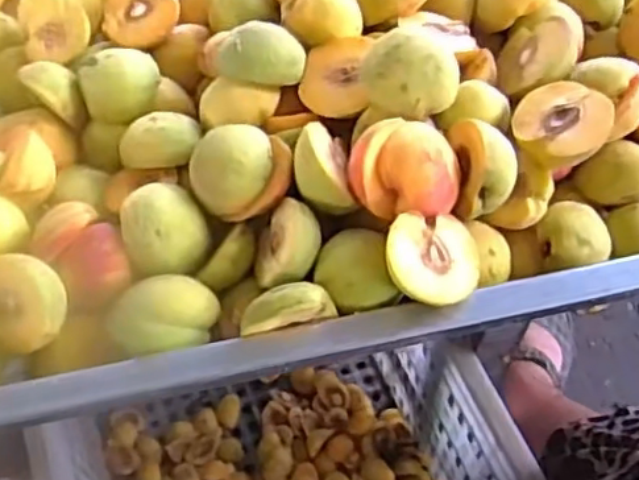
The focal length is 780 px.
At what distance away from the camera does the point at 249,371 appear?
17.69 inches

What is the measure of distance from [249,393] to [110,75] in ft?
1.529

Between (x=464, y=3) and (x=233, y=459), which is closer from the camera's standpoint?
(x=464, y=3)

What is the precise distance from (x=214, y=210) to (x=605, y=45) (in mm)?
353

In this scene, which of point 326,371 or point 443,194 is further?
point 326,371

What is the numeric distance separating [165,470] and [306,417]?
0.164 metres

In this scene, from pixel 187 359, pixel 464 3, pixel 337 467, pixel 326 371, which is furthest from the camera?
pixel 326 371

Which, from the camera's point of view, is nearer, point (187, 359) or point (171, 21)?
point (187, 359)

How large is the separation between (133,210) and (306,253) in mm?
111

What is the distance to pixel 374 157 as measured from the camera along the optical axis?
470 millimetres

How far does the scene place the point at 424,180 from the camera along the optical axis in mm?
471

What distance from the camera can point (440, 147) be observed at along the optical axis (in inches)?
18.74

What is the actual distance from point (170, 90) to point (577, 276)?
0.323 metres

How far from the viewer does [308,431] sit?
0.862m

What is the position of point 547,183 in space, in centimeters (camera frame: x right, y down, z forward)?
(14.9, -3.7, 50.9)

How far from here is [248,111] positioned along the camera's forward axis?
53.0cm

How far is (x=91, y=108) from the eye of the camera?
57.8 cm

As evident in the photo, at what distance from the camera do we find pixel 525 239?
50.8 centimetres

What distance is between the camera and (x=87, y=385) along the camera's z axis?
1.475ft

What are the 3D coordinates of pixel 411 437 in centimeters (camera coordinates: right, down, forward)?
(10.3, 22.0, 86.5)

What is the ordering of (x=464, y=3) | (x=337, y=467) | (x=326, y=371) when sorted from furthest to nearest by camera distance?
(x=326, y=371)
(x=337, y=467)
(x=464, y=3)

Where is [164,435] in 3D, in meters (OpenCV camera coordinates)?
(-0.178, 0.225, 0.893)

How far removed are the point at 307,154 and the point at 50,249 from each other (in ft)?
0.569
